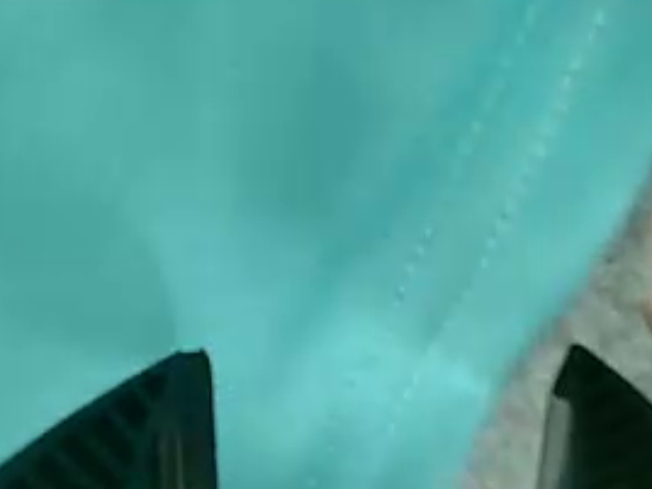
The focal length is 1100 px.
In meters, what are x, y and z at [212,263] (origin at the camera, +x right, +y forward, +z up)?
(-0.014, 0.140, -0.002)

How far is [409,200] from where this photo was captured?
0.448 ft

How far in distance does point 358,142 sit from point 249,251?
0.020 meters

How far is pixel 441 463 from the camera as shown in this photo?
14.7cm

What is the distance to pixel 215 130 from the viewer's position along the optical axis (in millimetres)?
134

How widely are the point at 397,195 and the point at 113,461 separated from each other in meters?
0.048

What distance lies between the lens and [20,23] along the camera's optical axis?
0.129m

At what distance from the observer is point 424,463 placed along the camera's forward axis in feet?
0.481

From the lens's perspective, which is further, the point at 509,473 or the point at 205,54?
the point at 509,473

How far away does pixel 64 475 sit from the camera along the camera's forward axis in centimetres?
10.8

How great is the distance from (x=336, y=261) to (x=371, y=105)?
20mm

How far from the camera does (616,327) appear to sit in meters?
0.143

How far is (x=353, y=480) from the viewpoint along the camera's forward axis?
0.148 metres

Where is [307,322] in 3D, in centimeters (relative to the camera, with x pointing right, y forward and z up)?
(-0.2, 14.1, -1.0)

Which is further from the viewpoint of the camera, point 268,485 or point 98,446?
point 268,485

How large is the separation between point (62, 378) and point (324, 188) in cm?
4.4

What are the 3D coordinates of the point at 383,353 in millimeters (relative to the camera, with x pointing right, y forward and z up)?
(7, 142, -14)

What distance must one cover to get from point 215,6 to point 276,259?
33 mm

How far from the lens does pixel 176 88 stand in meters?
0.132

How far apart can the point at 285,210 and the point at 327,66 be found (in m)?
0.019

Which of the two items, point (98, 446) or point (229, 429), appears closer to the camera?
point (98, 446)
